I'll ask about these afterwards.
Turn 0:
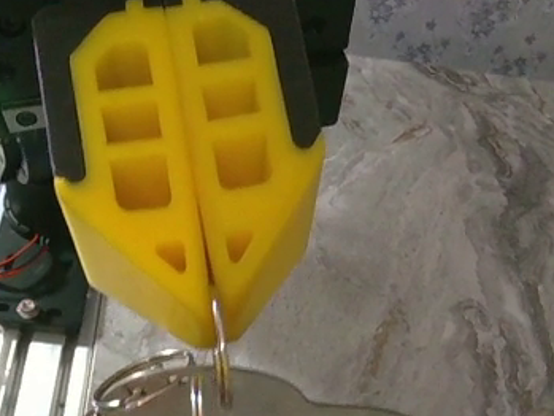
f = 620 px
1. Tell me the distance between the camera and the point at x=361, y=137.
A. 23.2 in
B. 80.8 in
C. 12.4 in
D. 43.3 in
A
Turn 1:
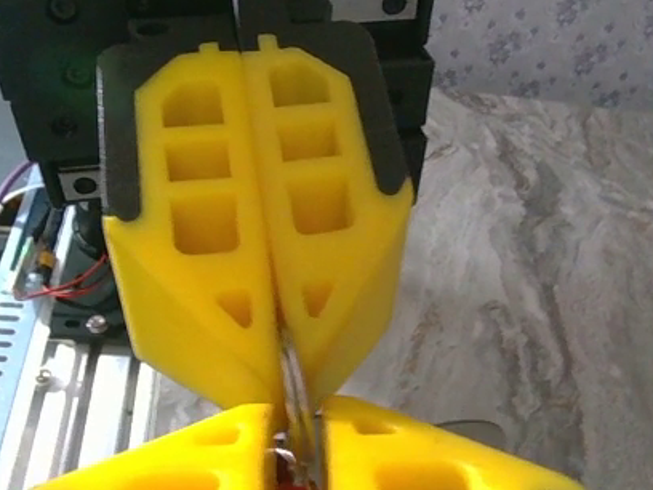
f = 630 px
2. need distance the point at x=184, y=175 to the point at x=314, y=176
0.9 in
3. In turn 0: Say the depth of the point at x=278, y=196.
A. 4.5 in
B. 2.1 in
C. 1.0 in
A
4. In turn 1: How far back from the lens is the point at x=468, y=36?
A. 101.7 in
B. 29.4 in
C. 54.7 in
B
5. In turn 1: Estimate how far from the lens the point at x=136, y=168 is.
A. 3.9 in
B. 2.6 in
A
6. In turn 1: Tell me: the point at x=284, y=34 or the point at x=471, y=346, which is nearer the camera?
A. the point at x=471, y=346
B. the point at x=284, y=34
B
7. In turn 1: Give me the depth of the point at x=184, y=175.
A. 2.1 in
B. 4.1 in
B
